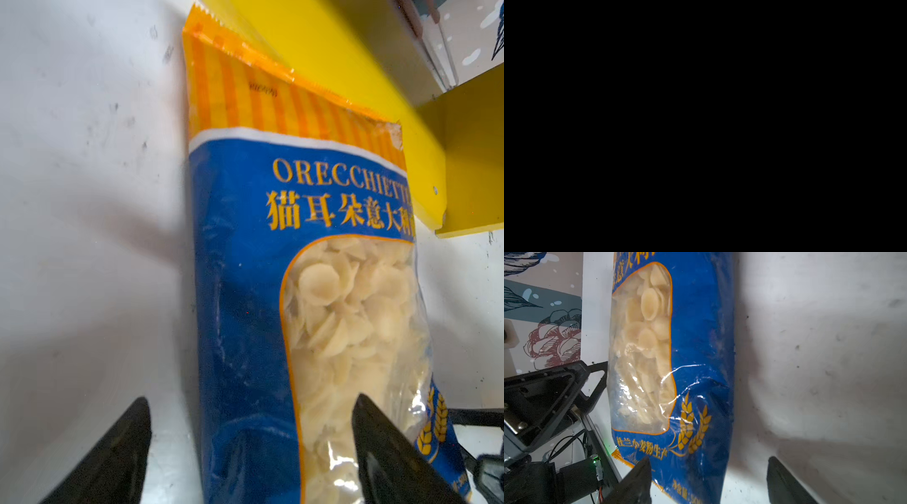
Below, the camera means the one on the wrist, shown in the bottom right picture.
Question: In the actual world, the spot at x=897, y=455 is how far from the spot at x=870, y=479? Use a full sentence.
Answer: The direct distance between the spot at x=897, y=455 and the spot at x=870, y=479 works out to 0.016 metres.

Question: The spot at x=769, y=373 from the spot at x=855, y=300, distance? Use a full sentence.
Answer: distance from the spot at x=769, y=373 to the spot at x=855, y=300 is roughly 0.053 metres

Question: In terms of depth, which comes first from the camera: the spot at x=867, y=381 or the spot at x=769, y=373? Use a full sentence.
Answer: Checking the spot at x=867, y=381 against the spot at x=769, y=373, the one with less depth is the spot at x=867, y=381.

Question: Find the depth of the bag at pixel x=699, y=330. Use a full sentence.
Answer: From the lens, the bag at pixel x=699, y=330 is about 0.095 metres away.

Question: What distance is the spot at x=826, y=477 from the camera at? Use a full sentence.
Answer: The distance between the lens and the spot at x=826, y=477 is 0.087 metres.

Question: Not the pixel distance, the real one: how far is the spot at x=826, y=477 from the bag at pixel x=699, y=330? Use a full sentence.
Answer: Taking depth into account, the spot at x=826, y=477 and the bag at pixel x=699, y=330 are 0.104 metres apart.

